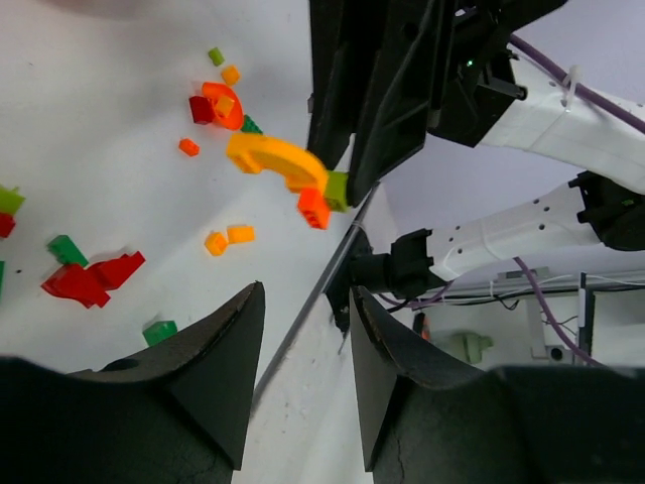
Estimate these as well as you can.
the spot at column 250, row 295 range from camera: 0.127 m.
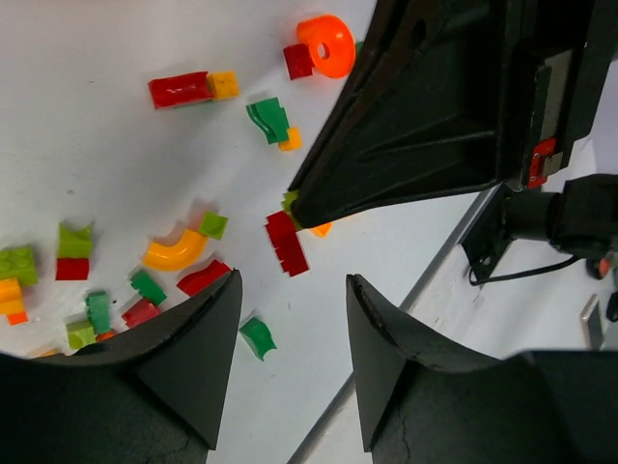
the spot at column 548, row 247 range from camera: 0.625 m.
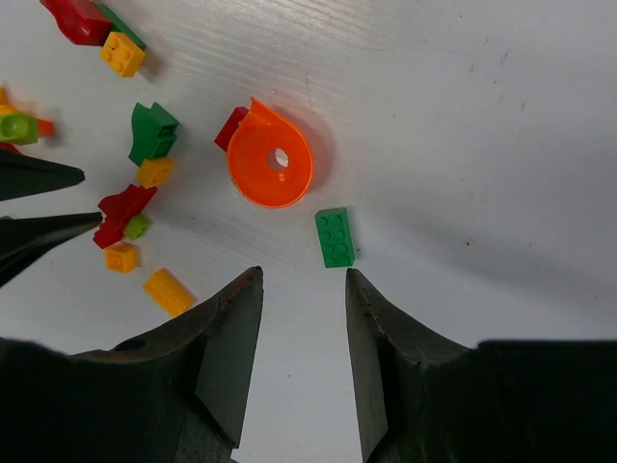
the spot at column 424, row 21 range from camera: 0.170 m.
